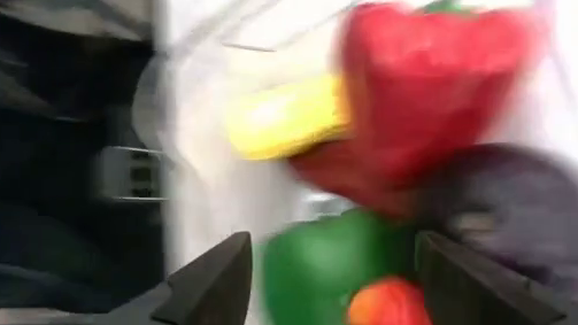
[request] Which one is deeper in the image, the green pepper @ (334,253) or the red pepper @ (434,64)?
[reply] It's the green pepper.
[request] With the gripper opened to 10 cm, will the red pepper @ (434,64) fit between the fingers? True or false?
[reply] true
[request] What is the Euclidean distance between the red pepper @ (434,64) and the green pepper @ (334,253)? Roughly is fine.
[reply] Close to 8 cm.
